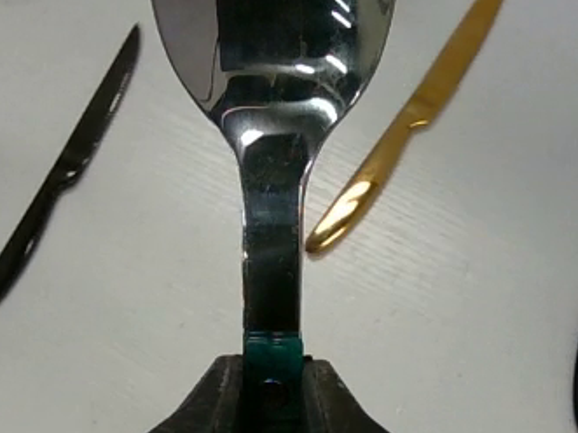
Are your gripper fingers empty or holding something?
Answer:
They are holding something by its handle.
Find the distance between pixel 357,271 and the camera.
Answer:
Approximately 38 cm
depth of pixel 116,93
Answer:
Approximately 45 cm
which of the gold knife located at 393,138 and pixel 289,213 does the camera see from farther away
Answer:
The gold knife located at 393,138
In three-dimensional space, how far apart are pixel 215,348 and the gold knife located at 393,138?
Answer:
Approximately 16 cm
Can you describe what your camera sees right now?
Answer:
I see a pale, lightly textured surface with a black knife on the left and a gold knife on the right. A large shiny silver spoon is in front of the camera, with its handle at my dark gripper fingers. Part of something dark shows at the right edge.
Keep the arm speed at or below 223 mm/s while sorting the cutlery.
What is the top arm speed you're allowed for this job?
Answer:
223 mm/s
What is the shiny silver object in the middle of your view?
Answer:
A large metal spoon.
